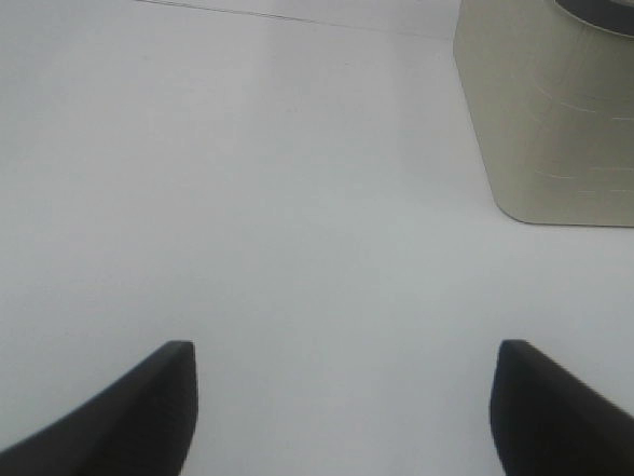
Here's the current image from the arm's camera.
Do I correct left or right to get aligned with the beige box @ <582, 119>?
Right.
